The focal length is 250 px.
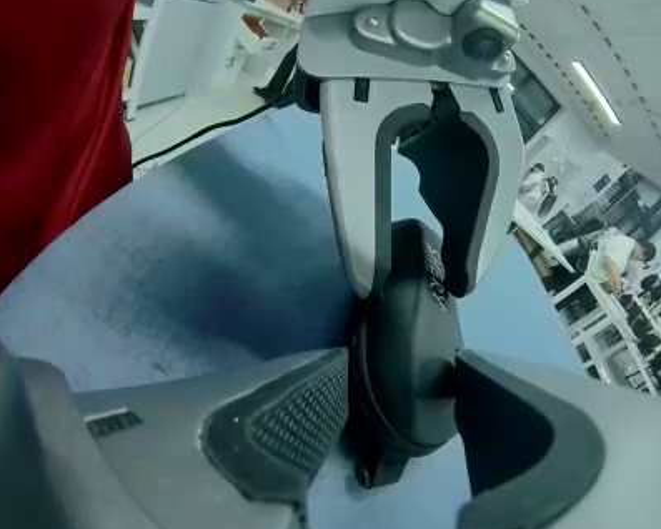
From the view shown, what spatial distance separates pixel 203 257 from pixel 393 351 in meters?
0.126

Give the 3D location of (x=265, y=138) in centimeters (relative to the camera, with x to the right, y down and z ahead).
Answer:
(-7.9, -13.7, 26.8)

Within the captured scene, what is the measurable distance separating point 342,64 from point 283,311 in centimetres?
14.0

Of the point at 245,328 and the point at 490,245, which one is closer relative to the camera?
the point at 490,245

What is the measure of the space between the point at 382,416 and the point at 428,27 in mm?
159

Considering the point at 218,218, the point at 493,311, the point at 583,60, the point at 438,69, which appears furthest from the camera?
the point at 583,60

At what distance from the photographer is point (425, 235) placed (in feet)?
0.447

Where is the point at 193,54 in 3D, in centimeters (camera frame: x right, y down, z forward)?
(-109.6, -143.0, 143.1)

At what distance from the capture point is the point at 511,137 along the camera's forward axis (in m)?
0.095

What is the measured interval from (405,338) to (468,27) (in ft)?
0.423

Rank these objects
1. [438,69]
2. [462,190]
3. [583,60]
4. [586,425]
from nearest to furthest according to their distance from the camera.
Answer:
[586,425] → [438,69] → [462,190] → [583,60]

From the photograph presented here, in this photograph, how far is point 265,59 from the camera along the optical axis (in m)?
2.173

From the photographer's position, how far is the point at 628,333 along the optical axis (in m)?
1.283

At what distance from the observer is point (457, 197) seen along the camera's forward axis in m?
0.124

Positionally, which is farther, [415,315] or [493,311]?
[493,311]

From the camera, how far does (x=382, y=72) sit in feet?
0.271

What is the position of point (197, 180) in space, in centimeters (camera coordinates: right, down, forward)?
(-10.7, -6.1, 18.9)

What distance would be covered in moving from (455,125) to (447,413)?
0.143m

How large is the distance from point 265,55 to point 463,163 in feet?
9.784

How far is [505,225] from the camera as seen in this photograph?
4.21 inches

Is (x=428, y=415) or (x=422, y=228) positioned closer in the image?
(x=428, y=415)

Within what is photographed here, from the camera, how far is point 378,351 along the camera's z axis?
0.332ft

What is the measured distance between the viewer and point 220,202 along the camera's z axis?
0.190 meters
